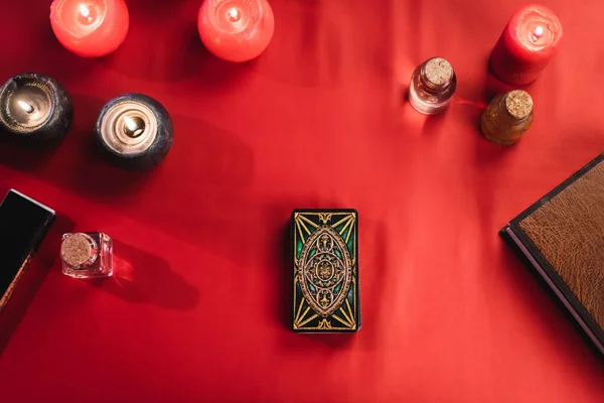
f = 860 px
Edge to edge, the black candle holder at x=134, y=131 spans 7.2 cm.
The small glass bottle at x=432, y=86 is roughly 4.3 cm across.
The glass bottle with cork at x=507, y=117 measures 4.2 cm across.
Measured across, the burning candle at x=526, y=45 comes to 5.2 cm.
